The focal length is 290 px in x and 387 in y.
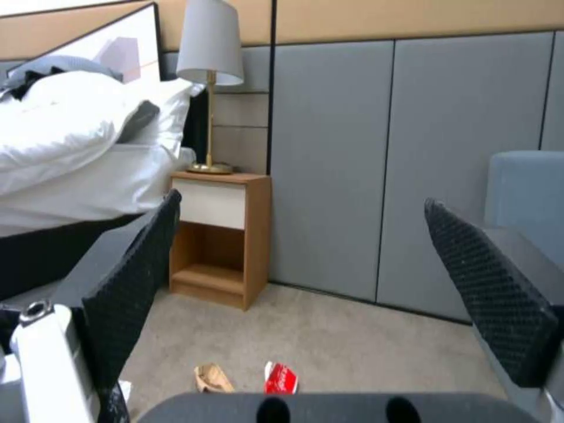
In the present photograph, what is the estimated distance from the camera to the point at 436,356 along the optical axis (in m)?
1.01

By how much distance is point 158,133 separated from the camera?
1.25 meters

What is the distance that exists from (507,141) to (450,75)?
0.29 metres

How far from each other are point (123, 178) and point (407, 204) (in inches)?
44.71

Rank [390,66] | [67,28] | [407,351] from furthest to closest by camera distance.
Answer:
[67,28] → [390,66] → [407,351]

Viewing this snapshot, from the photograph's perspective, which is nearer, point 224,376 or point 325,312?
point 224,376

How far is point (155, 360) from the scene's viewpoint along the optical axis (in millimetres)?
903

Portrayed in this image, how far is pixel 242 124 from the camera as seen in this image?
4.692 feet

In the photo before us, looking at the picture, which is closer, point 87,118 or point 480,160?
point 87,118

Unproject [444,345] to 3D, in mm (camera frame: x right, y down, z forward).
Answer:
(603, 369, 1074)

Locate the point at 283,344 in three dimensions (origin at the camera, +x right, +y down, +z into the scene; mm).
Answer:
(0, 347, 1020)

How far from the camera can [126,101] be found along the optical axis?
1079mm

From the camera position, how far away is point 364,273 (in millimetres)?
1325

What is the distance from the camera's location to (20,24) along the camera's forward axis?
72.67 inches

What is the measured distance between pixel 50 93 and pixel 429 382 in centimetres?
144.9

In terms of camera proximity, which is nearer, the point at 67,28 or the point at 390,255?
the point at 390,255

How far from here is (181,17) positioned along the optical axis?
1.48 metres

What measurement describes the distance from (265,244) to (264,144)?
366 mm

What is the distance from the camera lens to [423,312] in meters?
1.26

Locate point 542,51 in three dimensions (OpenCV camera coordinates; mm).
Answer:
(950, -448, 1048)

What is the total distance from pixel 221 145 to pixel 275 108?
1.052 ft

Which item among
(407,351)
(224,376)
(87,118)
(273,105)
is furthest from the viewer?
(273,105)

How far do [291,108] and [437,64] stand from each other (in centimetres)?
62.3
